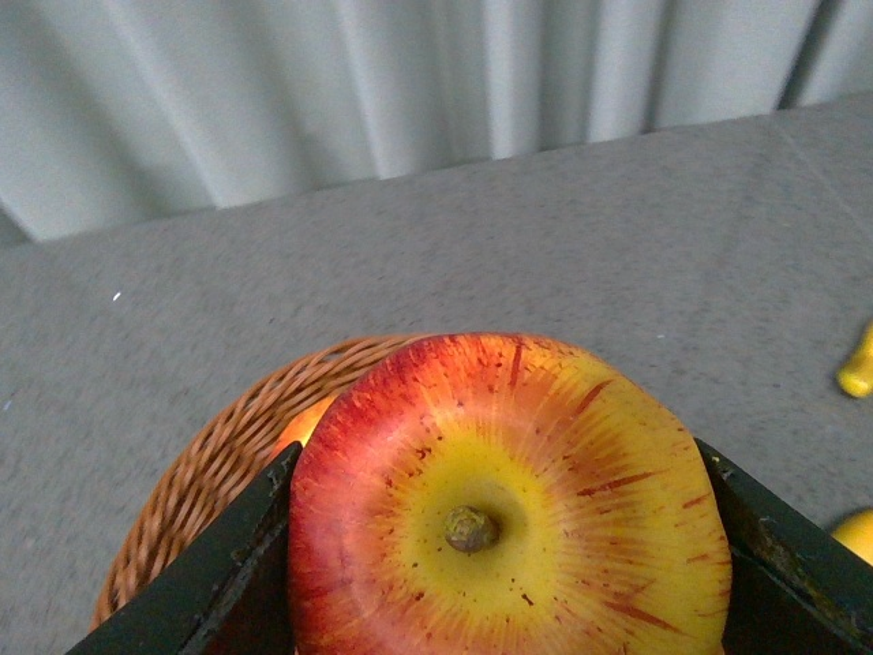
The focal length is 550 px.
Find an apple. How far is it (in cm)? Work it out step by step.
Location: (505, 506)
Endpoints: (295, 494), (712, 494)
Span in the image = 712 - 295 = 417 px
Actual span ≈ 5.8 cm
Distance = focal length × actual span / span in the image = 550 × 5.8 / 417 = 7.6 cm
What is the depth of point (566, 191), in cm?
43.1
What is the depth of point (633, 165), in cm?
44.1
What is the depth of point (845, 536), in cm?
23.8
